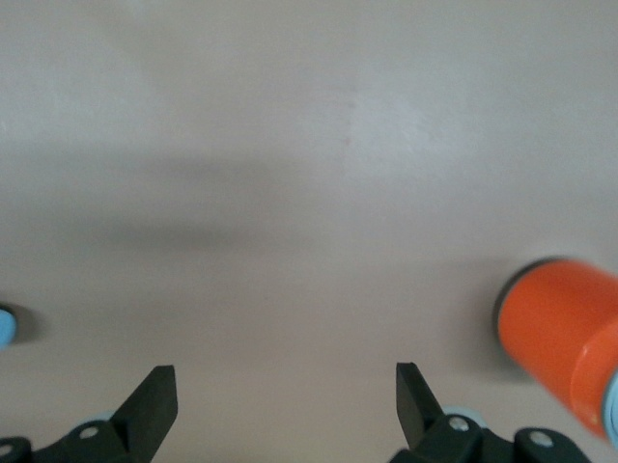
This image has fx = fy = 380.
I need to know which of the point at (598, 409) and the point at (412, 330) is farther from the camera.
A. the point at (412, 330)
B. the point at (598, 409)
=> A
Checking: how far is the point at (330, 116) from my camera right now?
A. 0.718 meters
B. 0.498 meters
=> B
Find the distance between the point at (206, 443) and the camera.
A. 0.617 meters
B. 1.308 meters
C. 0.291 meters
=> A
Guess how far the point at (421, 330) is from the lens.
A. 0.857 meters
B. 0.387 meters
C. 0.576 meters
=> C
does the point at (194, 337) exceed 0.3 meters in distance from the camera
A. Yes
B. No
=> A
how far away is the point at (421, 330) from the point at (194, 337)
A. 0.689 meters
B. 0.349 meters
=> B
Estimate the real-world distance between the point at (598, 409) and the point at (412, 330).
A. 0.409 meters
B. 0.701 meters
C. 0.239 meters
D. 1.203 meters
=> C
